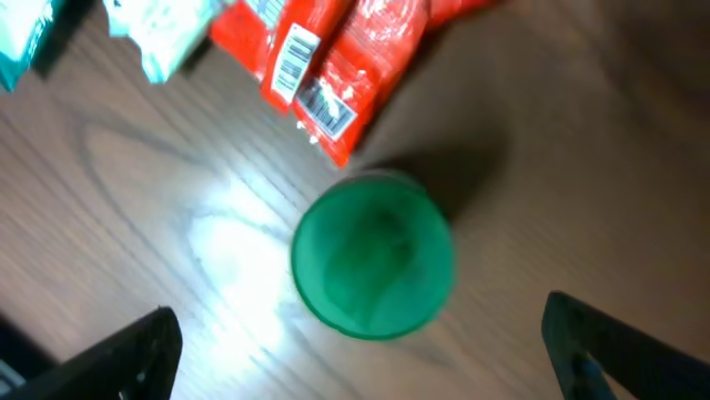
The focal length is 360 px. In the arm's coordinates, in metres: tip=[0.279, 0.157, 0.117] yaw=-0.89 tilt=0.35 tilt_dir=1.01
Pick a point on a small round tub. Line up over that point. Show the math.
Small round tub: pixel (374, 258)
Where the gripper would land: (365, 277)
Offset right in the image ≈ 0.004 m
Offset up in the image ≈ 0.008 m
Image right, in the arm's axes = (cos(yaw), sin(yaw)) = (cos(-0.89), sin(-0.89)) = (0.629, -0.777)
Image up, in the arm's axes = (-sin(yaw), cos(yaw)) = (0.777, 0.629)
Move = offset right × image right + offset up × image up = 0.004 × (0.629, -0.777) + 0.008 × (0.777, 0.629) = (0.009, 0.002) m
Goal = tip + move = (0.279, 0.157) + (0.009, 0.002) = (0.288, 0.159) m
Distance to move = √(0.009² + 0.002²) = 0.009 m
Lined up to begin with (within 0.02 m)? 0.009 < 0.02, so yes
